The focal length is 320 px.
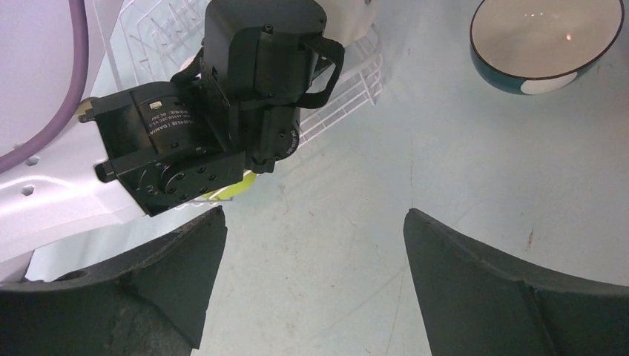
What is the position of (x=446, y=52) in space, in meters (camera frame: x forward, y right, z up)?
(0.376, 0.152, 0.149)

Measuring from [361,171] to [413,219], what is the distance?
0.825 ft

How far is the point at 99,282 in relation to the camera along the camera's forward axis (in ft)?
0.220

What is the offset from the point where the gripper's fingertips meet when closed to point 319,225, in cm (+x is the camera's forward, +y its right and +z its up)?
(24.2, 0.4, -4.0)

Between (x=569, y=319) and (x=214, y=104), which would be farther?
(x=214, y=104)

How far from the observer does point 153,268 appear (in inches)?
3.26

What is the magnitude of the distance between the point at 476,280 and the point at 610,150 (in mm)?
318

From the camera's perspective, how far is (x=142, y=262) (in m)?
0.083

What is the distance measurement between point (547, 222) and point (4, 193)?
41.0 centimetres

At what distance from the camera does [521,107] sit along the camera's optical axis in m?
0.331

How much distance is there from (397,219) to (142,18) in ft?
2.046

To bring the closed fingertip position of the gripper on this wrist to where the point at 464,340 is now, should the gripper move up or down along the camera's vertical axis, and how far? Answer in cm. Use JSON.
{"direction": "down", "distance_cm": 2.9}

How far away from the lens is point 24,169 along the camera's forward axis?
0.176m

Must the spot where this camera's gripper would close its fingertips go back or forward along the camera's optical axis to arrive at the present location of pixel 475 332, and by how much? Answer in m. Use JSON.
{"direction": "back", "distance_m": 0.067}

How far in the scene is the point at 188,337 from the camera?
0.342ft

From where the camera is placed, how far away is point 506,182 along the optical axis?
32.1 centimetres

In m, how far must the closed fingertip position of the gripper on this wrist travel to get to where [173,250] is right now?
0.069

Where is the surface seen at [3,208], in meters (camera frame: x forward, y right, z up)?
(0.172, -0.171, -0.016)

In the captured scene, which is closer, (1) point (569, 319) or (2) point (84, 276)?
(1) point (569, 319)

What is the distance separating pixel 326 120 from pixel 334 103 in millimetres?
25

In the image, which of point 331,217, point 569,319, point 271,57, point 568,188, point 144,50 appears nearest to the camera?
point 569,319

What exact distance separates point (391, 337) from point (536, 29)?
1.156ft

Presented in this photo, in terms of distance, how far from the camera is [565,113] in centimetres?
31.4

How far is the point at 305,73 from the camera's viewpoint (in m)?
0.196

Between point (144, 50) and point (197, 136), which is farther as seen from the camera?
point (144, 50)

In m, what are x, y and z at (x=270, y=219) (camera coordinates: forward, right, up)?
(0.419, -0.061, -0.054)

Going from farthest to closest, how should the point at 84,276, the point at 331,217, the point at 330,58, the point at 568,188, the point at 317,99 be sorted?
the point at 331,217 > the point at 568,188 > the point at 317,99 > the point at 330,58 > the point at 84,276
